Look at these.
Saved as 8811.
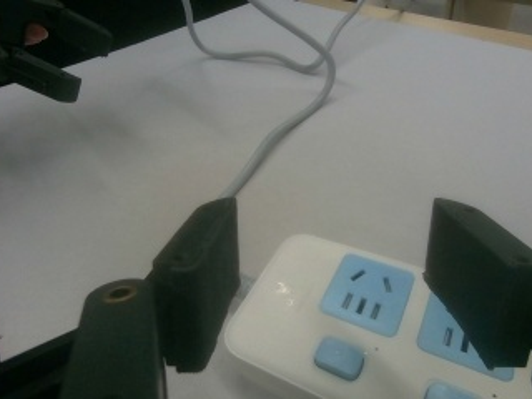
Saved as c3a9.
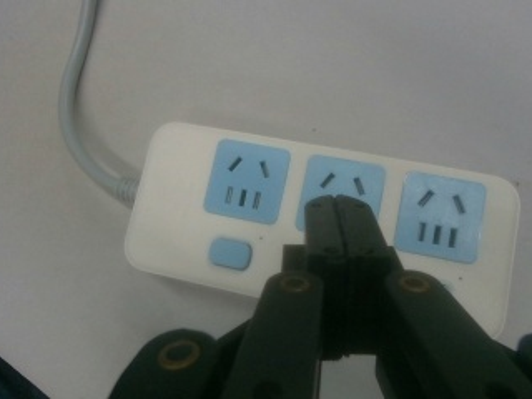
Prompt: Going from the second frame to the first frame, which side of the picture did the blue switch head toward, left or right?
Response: right

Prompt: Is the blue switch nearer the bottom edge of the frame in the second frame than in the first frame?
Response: no

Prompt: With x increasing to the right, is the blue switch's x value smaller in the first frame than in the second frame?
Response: no

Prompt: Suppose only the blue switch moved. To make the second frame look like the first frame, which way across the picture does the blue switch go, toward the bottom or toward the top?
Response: toward the bottom

